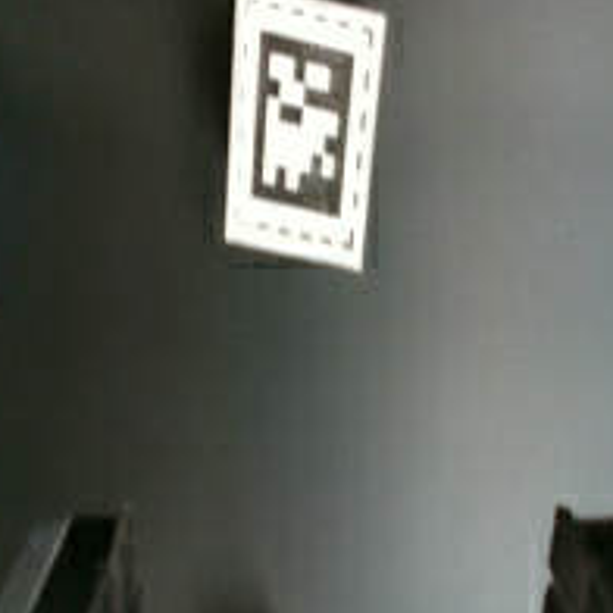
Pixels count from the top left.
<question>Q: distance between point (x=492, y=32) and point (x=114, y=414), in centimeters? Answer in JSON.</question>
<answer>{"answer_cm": 12}</answer>
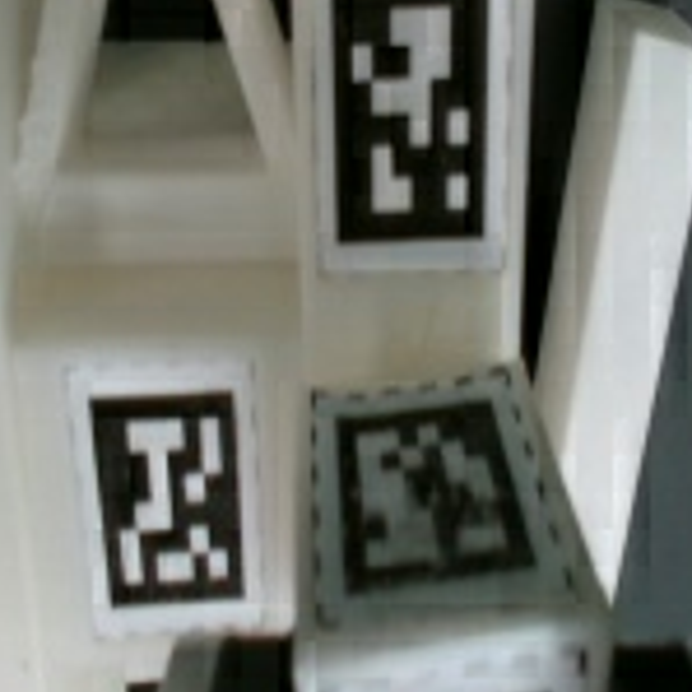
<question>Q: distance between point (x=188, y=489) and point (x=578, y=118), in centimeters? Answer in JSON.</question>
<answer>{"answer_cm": 13}</answer>
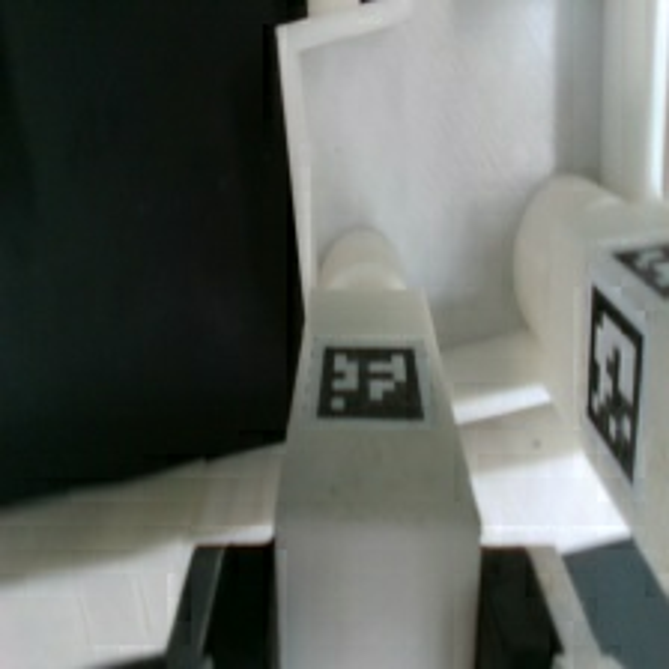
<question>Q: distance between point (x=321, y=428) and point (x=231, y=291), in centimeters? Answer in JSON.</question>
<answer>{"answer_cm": 9}</answer>
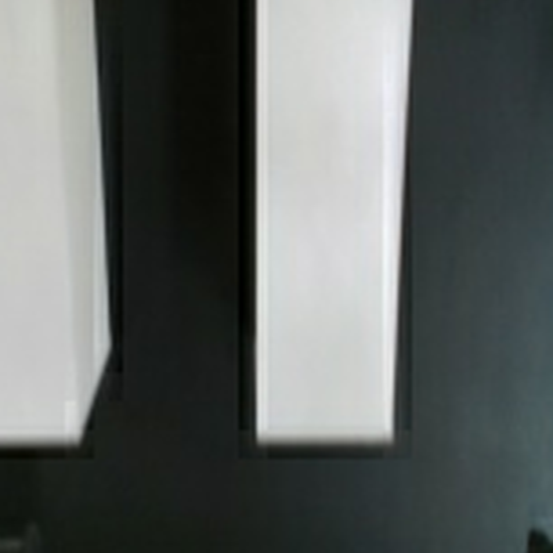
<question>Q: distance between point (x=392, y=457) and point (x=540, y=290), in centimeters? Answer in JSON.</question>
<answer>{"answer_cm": 5}</answer>
